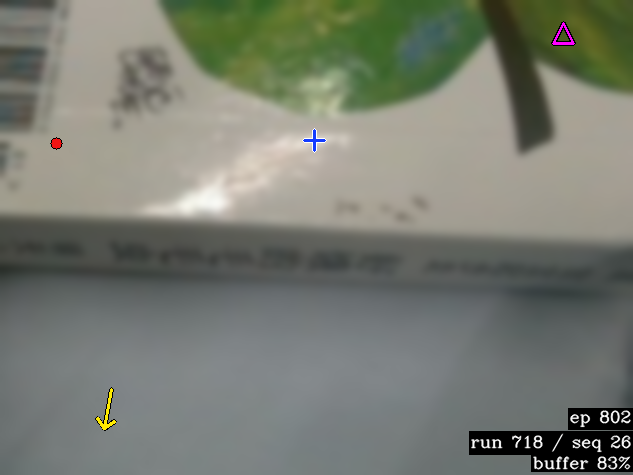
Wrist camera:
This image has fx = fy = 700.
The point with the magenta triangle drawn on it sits 10 centimetres from the camera.
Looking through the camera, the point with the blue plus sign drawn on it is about 9 centimetres away.
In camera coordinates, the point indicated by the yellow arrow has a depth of 9 centimetres.
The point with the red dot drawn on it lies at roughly 8 centimetres from the camera.
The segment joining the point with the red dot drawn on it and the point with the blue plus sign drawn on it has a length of 3 centimetres.
